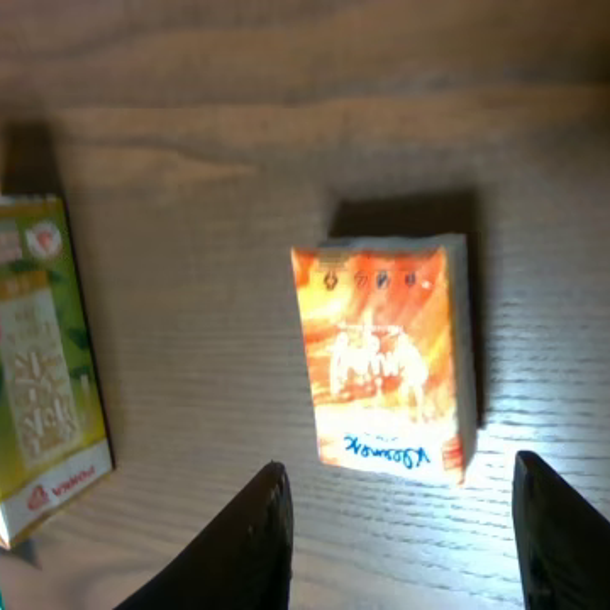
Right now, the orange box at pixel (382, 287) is seventy millimetres from the gripper tips.
